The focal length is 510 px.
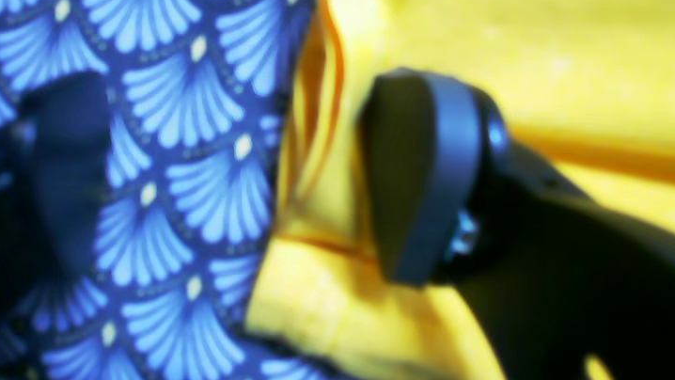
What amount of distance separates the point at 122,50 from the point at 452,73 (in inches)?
3.11

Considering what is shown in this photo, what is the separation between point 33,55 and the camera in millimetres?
119

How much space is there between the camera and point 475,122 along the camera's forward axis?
82 mm

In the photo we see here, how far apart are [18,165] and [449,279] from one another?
7.6 centimetres

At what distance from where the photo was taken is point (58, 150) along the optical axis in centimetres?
8.1

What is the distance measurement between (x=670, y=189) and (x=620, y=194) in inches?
0.40

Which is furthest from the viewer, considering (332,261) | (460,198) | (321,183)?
(332,261)

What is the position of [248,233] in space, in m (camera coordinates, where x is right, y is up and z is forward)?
(-0.023, -0.011, 0.128)

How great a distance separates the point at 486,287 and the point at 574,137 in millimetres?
41

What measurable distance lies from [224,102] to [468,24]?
0.189 ft

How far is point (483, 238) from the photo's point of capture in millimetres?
91

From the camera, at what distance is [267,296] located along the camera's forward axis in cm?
12.6

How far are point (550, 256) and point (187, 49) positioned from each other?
0.089 metres

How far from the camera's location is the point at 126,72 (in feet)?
0.396

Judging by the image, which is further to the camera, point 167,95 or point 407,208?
point 167,95

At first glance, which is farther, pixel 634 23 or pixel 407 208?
pixel 634 23

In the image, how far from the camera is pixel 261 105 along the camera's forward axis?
12.3cm

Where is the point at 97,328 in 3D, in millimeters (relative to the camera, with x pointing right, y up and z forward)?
(-64, -37, 131)

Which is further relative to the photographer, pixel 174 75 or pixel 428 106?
pixel 174 75

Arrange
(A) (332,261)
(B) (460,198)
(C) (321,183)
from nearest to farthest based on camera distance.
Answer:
(B) (460,198) → (C) (321,183) → (A) (332,261)

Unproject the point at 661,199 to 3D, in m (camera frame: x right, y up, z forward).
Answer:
(0.065, -0.001, 0.119)

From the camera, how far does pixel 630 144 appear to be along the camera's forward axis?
113 millimetres

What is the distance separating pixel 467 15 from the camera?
10.9cm
